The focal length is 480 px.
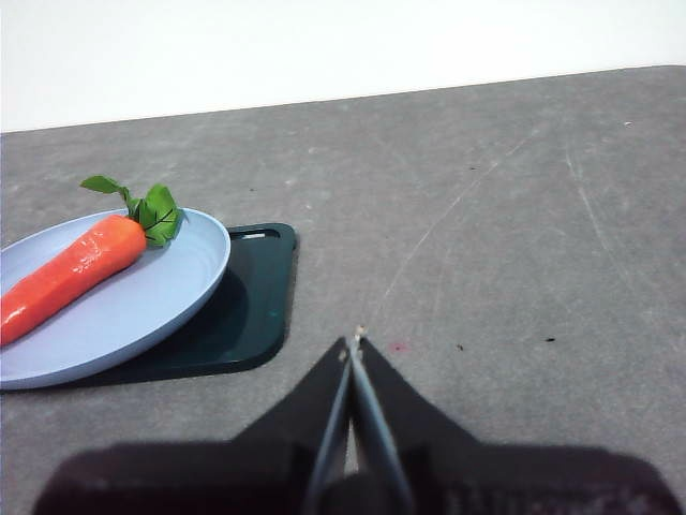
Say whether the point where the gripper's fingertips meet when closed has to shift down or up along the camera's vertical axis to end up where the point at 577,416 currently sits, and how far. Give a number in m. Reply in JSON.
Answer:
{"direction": "down", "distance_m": 0.050}

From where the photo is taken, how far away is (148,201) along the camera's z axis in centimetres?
39.3

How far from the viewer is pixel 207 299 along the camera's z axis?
31.4 cm

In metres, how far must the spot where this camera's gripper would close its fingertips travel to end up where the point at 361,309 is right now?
0.203

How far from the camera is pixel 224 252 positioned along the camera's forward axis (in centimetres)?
34.2

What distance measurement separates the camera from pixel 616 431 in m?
0.232

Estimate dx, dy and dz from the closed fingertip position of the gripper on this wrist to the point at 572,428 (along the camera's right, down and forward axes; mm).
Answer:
(106, 54, 112)

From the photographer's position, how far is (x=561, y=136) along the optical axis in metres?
0.526

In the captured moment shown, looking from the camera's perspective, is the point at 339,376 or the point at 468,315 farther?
the point at 468,315

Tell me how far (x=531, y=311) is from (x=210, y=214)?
0.305m

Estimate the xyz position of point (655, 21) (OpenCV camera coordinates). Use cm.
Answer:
(42.5, -32.7, 67.4)

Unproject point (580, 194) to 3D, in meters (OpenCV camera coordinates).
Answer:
(0.197, -0.053, 0.419)

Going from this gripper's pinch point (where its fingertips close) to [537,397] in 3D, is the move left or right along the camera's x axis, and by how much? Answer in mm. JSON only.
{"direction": "right", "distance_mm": 96}

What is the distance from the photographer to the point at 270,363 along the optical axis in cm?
29.4

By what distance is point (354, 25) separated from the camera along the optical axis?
0.681 m

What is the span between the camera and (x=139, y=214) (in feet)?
1.270

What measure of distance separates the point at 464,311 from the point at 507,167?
0.222 metres

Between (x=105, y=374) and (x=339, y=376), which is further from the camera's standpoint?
(x=105, y=374)

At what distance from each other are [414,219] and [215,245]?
0.545 ft

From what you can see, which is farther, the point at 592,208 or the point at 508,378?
the point at 592,208

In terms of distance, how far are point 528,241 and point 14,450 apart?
35.5cm

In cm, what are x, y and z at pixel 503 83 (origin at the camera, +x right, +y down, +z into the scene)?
(22.3, -25.4, 71.3)

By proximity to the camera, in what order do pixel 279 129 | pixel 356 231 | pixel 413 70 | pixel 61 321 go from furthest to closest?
pixel 413 70 → pixel 279 129 → pixel 356 231 → pixel 61 321

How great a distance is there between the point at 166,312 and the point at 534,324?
0.785 ft

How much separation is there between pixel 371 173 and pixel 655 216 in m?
0.256

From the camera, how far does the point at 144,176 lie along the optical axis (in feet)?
1.836

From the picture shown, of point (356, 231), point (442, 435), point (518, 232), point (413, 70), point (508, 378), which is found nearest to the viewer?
point (442, 435)
